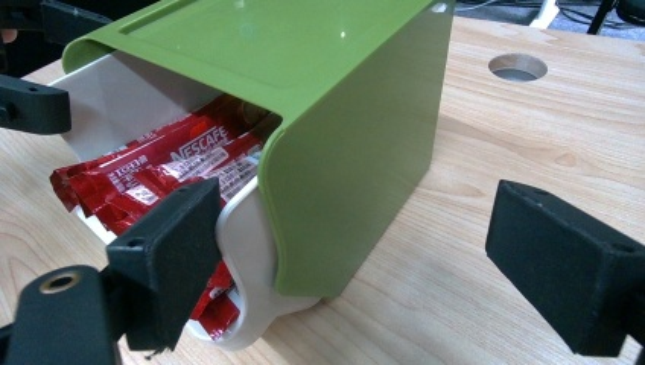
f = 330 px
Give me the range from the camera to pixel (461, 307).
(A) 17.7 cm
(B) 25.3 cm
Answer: (A) 17.7 cm
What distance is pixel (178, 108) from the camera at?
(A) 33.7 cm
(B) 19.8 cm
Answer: (B) 19.8 cm
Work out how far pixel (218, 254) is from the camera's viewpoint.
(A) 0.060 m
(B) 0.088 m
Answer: (B) 0.088 m
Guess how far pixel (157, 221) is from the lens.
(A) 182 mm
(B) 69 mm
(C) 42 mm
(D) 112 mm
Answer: (B) 69 mm
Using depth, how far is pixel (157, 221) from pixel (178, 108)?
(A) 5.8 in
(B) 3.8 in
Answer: (A) 5.8 in
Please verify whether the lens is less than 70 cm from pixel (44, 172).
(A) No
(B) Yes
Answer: (B) Yes
